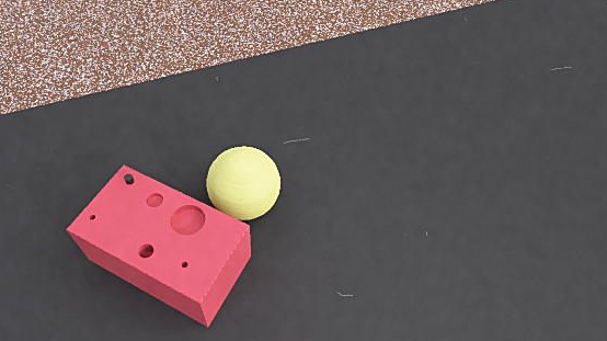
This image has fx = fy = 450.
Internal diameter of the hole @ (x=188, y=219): 2.8cm
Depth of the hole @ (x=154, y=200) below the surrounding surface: 0.4cm
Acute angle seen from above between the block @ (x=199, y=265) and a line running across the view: 25 degrees
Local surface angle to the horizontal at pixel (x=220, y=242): 0 degrees
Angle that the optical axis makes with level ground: 54 degrees
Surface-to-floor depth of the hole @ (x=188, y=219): 0.7cm
